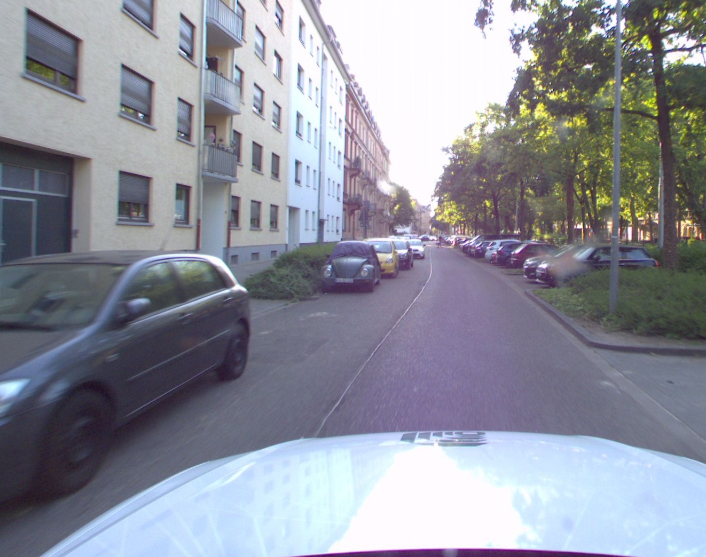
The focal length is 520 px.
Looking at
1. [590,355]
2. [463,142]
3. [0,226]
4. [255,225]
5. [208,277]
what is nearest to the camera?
[208,277]

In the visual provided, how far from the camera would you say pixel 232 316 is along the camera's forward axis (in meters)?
5.92

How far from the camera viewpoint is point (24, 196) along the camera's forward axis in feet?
39.3

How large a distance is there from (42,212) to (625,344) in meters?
12.1

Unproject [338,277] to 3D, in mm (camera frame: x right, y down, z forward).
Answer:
(-271, -58, 14897)

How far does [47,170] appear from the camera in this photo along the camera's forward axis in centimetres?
1241

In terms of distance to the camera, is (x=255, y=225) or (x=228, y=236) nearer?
(x=228, y=236)

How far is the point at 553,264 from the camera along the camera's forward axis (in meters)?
15.2

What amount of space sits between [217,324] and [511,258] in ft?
72.4

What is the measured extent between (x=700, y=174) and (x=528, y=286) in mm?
17699

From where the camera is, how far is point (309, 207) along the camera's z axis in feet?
119

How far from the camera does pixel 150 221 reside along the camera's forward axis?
52.6ft

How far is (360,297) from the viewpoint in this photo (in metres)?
14.2

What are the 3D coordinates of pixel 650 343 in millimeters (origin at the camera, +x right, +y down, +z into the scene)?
(4243, 923, 6838)

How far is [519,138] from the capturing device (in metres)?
21.7

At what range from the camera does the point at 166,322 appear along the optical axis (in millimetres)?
4684

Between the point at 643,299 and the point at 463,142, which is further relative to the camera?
the point at 463,142

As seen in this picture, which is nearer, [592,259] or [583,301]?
[583,301]

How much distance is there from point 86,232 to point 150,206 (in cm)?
288

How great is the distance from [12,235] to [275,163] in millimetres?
18233

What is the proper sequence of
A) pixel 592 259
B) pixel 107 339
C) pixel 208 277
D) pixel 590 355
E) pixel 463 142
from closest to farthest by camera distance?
pixel 107 339 < pixel 208 277 < pixel 590 355 < pixel 592 259 < pixel 463 142

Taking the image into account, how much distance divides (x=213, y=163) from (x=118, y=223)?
5.98 m

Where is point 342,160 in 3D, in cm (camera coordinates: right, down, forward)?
(-62, -1101, 4867)
